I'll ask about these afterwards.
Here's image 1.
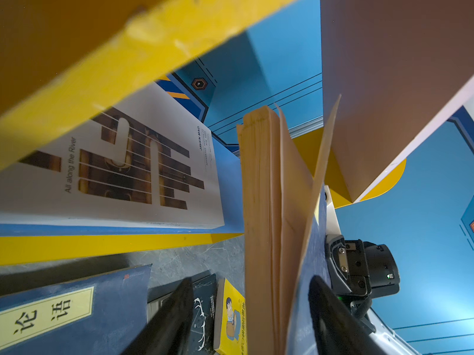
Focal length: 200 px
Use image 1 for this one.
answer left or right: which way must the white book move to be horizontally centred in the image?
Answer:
right
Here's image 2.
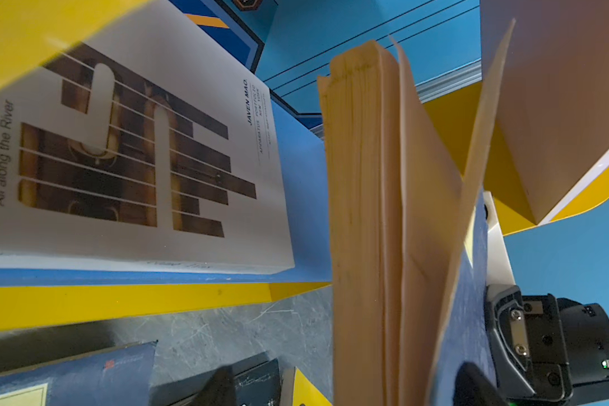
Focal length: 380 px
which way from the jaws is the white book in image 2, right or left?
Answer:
left
